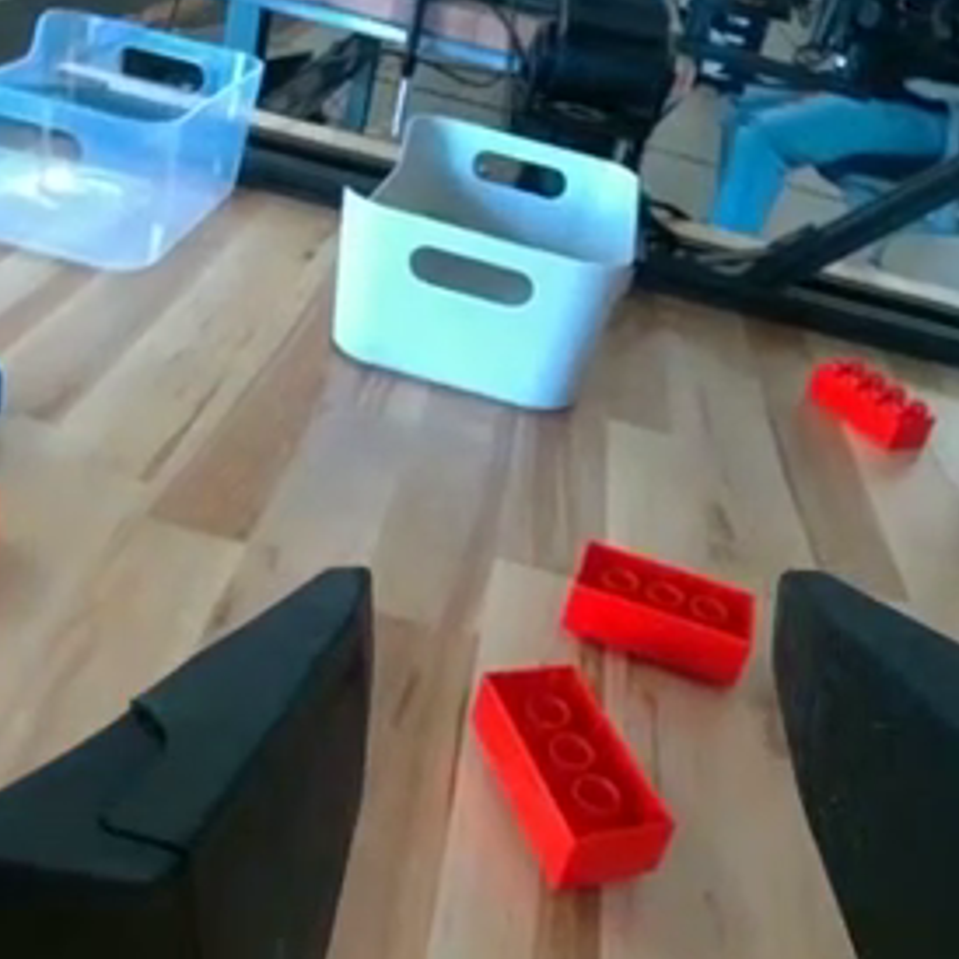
### Would you mind estimating how wide the red block is?
0.038 meters

### longest dimension the red block
0.069 meters

